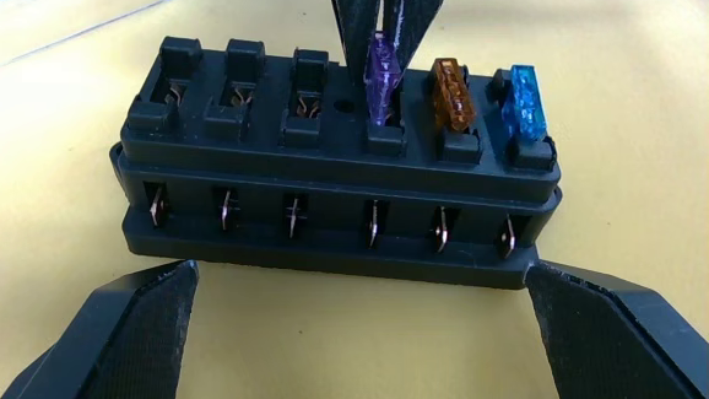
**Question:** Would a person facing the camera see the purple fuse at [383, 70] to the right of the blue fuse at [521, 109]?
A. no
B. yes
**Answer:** B

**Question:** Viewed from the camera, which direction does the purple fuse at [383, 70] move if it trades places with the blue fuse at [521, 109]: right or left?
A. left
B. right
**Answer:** B

